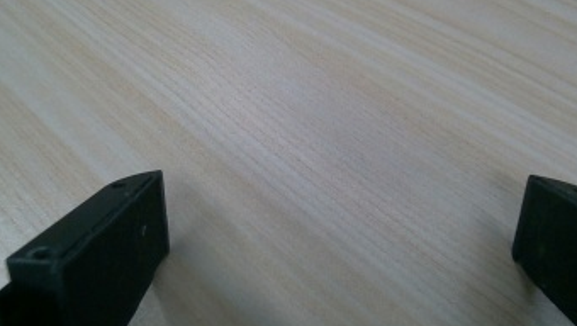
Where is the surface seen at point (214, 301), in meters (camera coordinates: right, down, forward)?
(-0.018, 0.035, 0.094)

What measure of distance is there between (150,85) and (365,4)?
0.085 meters

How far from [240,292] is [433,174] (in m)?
0.064

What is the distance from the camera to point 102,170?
111 mm

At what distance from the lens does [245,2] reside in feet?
0.463

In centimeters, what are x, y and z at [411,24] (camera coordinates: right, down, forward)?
(4.6, -5.1, 13.4)

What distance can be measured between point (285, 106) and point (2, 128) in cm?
9.0

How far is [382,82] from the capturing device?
0.401 ft

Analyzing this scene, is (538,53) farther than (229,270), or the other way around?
(538,53)

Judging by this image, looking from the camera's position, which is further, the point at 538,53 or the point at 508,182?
the point at 538,53

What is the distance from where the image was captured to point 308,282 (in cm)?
9.5

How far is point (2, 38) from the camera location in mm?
137

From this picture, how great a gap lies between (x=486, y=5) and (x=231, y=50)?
0.098 meters

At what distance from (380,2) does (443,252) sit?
9.6cm

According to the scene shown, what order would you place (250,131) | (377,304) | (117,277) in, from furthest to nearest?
(250,131), (377,304), (117,277)

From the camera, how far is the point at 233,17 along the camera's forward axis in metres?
0.138

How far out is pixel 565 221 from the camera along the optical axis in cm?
6.9

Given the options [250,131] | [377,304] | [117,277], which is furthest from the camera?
[250,131]

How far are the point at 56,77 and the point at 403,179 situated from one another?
0.119 metres

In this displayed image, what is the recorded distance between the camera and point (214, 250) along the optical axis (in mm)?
99

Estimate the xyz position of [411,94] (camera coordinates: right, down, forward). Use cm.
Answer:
(4.1, -2.3, 12.0)

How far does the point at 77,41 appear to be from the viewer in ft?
0.442

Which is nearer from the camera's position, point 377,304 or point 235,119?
point 377,304
